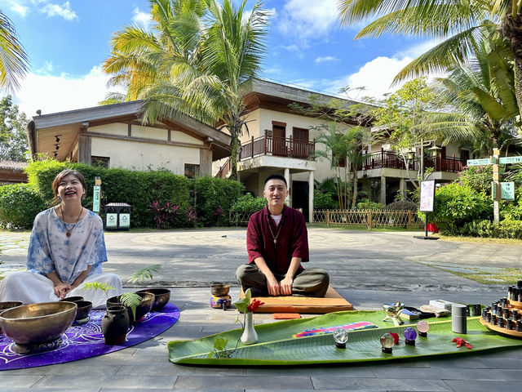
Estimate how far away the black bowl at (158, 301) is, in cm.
317.8
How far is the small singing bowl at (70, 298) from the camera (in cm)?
279.1
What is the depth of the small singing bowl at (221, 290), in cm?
336.3
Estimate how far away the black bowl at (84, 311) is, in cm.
271.1
